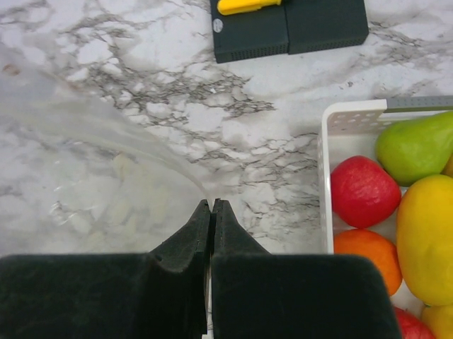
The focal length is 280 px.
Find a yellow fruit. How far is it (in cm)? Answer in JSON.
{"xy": [425, 211], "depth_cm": 25.4}
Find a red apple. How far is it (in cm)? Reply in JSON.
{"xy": [365, 193], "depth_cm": 27.7}
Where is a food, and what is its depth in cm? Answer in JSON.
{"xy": [364, 243], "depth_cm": 28.1}
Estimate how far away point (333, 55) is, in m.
0.374
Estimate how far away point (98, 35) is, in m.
0.428
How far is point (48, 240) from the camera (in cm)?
39.9
